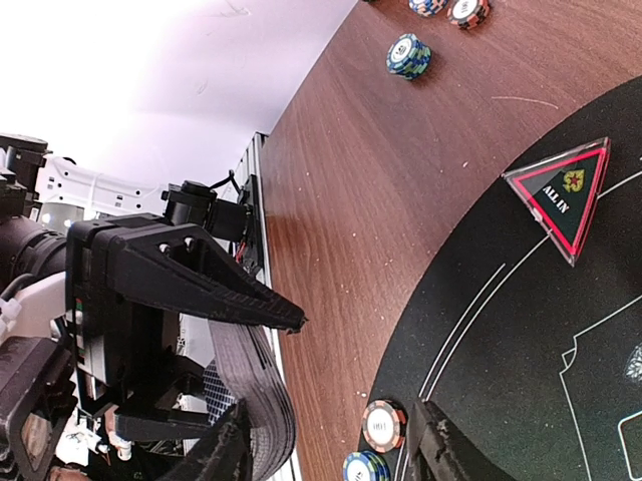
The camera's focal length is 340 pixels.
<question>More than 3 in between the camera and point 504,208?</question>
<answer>yes</answer>
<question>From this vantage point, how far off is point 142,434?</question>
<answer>12.6 cm</answer>
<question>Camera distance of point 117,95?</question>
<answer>52.8 cm</answer>
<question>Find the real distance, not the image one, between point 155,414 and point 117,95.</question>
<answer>62.0 cm</answer>
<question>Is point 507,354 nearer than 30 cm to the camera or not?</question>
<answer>yes</answer>
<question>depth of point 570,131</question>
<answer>15.4 cm</answer>
